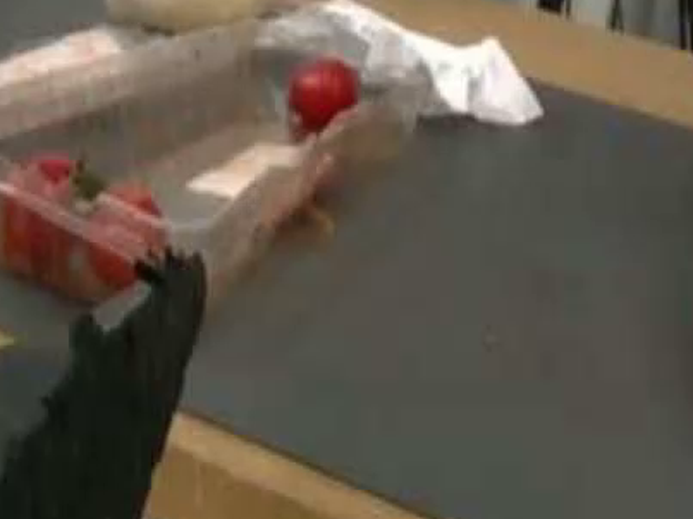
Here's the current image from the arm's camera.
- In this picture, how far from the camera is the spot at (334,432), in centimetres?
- ~23.1 centimetres
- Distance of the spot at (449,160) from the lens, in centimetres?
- ~40.5 centimetres
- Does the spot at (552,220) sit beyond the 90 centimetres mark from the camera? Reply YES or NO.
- NO
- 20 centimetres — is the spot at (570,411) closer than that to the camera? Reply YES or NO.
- NO
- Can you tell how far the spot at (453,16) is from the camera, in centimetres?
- ~70.2 centimetres
